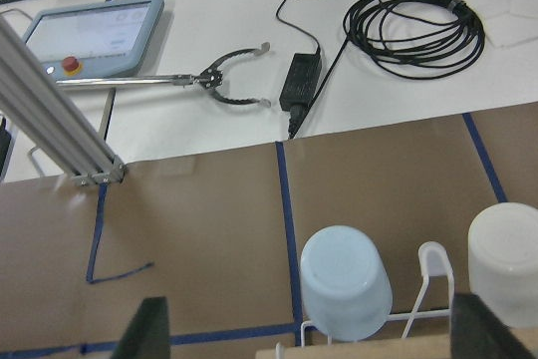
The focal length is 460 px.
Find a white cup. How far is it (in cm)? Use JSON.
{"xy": [347, 295], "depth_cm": 32.2}
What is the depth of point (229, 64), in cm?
82.3
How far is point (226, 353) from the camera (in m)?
0.468
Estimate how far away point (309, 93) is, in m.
0.715
